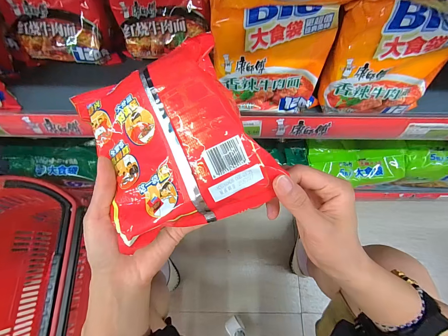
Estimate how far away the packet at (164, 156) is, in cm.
20.7
